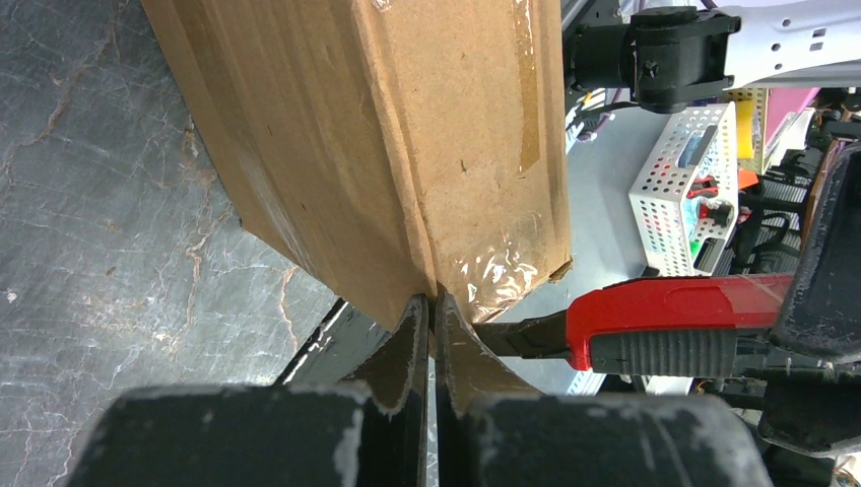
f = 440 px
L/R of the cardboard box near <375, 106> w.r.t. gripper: Left
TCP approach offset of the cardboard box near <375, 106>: 1.9 cm
